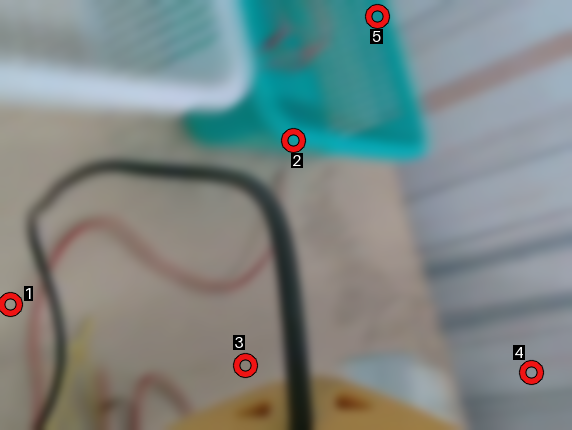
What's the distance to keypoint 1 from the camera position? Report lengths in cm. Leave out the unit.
30.1
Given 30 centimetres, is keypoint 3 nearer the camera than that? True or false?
false
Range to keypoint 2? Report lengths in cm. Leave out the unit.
36.6
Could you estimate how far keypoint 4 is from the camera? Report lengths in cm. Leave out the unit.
70.3
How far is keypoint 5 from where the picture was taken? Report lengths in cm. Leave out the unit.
57.2
